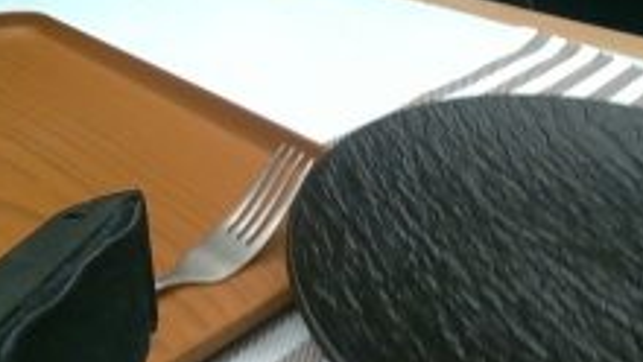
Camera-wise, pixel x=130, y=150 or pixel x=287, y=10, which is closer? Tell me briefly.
It looks like pixel x=130, y=150 is nearer.
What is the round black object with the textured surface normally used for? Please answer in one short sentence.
It appears to be a plate, which is normally used for serving food.
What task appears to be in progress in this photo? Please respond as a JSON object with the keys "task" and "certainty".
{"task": "arranging or clearing tableware", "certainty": "moderate"}
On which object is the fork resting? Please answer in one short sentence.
The fork is resting on the brown wooden tray.
